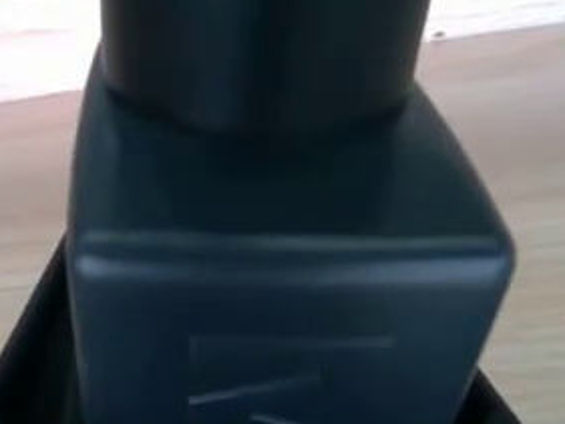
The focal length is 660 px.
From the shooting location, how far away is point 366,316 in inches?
2.31

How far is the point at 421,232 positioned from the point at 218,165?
0.063ft

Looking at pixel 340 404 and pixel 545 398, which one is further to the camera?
pixel 545 398

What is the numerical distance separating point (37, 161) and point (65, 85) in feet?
0.256

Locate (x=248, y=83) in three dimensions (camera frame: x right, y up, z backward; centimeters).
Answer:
(-0.3, 1.2, -6.3)

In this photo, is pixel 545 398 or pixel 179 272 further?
pixel 545 398

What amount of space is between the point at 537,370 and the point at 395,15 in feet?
0.424

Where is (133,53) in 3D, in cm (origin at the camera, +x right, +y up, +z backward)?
(-1.5, 1.6, -6.5)

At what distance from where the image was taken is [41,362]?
8.2cm

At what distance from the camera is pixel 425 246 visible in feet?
0.190

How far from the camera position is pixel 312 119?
66 millimetres

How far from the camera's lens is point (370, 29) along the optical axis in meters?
0.064

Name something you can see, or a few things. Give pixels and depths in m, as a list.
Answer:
- bottle (284, 300): 0.057 m

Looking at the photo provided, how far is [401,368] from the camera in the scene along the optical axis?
62mm

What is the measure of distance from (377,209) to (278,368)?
0.055 ft

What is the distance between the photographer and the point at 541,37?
0.334m

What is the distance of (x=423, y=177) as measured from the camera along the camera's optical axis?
6.5 centimetres
